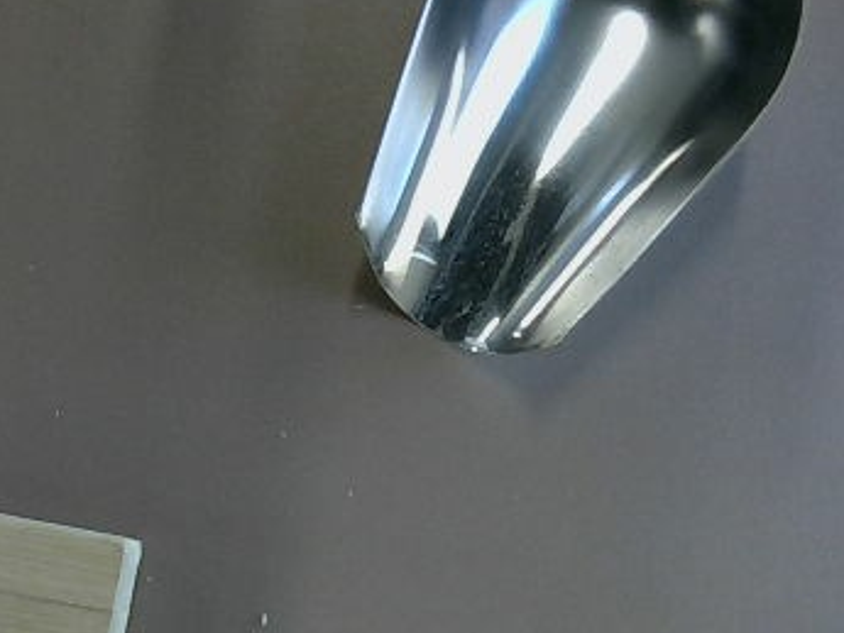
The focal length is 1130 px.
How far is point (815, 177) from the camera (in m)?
0.34
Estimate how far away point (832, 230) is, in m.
0.34
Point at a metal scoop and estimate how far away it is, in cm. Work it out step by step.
Location: (603, 47)
Endpoints: (412, 45), (723, 156)
Size in the image = √((723 − 412)² + (156 − 45)²) = 330 px
Physical size ≈ 9.3 cm
Depth = focal length × physical size / size in the image = 1130 × 9.3 / 330 = 31.8 cm
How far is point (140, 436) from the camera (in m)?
0.34
